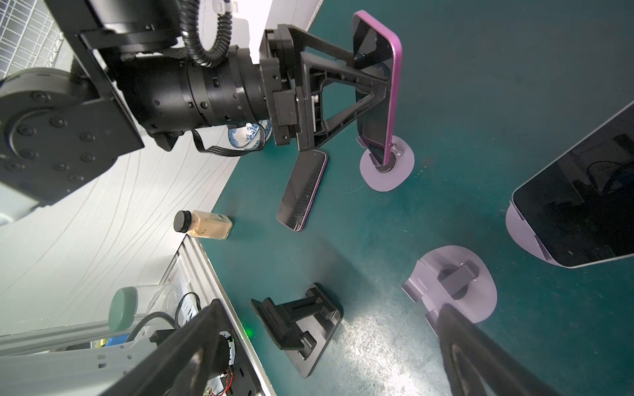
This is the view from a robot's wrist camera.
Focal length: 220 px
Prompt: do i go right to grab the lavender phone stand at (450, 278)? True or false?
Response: True

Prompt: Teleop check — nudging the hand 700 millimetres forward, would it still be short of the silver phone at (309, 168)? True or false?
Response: False

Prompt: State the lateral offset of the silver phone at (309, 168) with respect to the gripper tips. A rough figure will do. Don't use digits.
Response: Left by thirty-three millimetres

